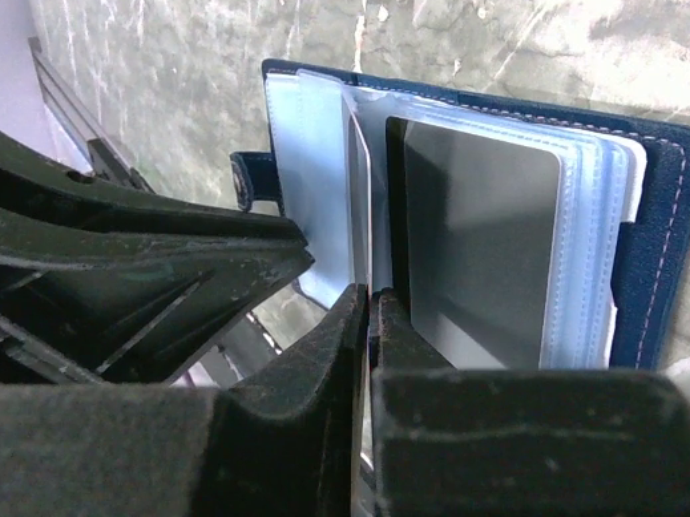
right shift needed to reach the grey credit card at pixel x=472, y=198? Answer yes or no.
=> yes
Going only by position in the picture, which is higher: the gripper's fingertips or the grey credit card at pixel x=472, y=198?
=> the grey credit card at pixel x=472, y=198
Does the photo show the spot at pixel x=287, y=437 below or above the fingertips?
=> below
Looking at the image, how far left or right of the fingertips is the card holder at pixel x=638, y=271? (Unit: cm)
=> 5.4 cm right
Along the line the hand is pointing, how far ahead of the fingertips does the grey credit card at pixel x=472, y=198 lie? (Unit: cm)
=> 0.7 cm
